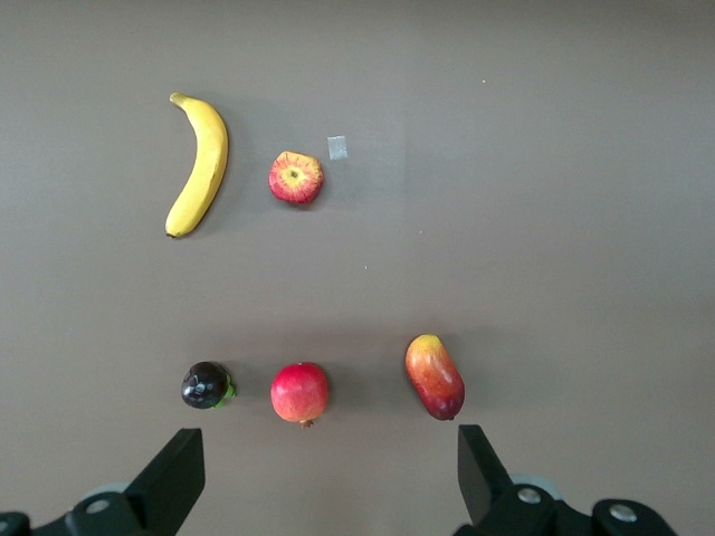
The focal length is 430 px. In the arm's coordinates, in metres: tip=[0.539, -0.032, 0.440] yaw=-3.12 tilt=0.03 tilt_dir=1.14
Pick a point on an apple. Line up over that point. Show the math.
Apple: pixel (296, 178)
Spot straight below the gripper: (358, 279)
Error right in the image ≈ -0.074 m
Error up in the image ≈ 0.137 m
Image right, in the arm's axes = (cos(yaw), sin(yaw)) = (cos(-3.12), sin(-3.12)) = (-1.000, -0.022)
Image up, in the arm's axes = (-sin(yaw), cos(yaw)) = (0.022, -1.000)
Move = error right * image right + error up * image up = -0.074 * (-1.000, -0.022) + 0.137 * (0.022, -1.000) = (0.077, -0.135) m
Goal = tip + move = (0.539, -0.032) + (0.077, -0.135) = (0.616, -0.167) m
Length of the move = sqrt(0.077^2 + (-0.135)^2) = 0.155 m
Lined up to begin with (within 0.02 m)? 0.155 >= 0.02, so no
